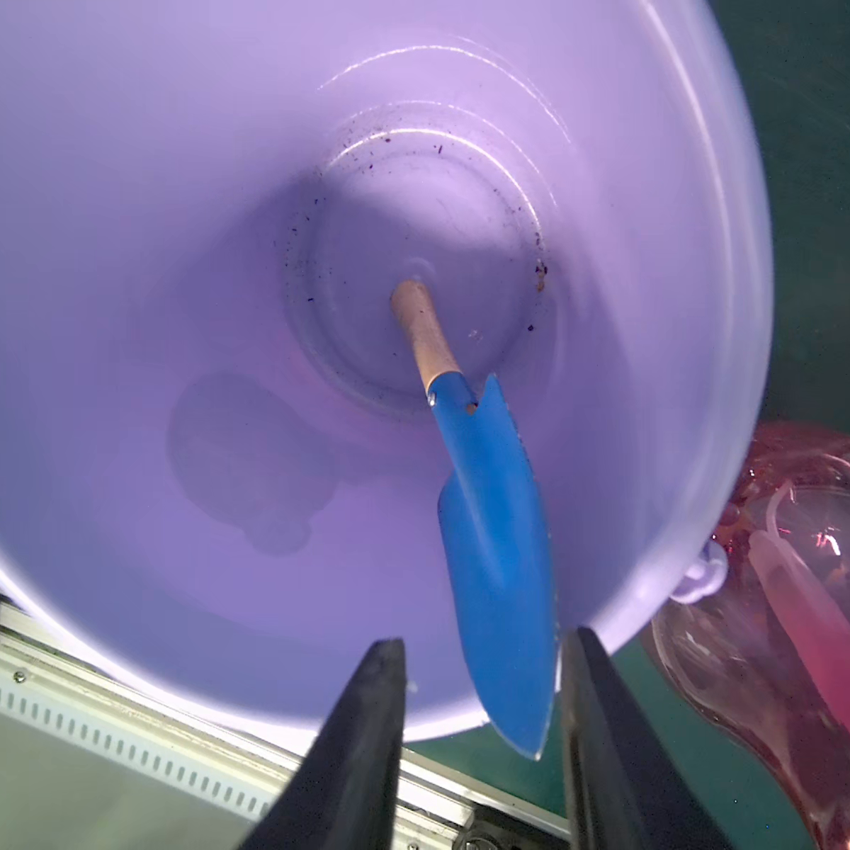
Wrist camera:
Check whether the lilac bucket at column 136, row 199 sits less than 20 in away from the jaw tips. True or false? True
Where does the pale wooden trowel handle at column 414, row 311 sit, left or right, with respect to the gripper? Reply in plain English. Left, no doubt.
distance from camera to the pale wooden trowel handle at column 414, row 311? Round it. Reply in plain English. Somewhere near 10 in.
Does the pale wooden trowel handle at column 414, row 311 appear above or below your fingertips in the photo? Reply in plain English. In the photo, the pale wooden trowel handle at column 414, row 311 is above the fingertips.
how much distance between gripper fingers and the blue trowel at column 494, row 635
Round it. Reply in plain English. Around 1 in to the blue trowel at column 494, row 635.
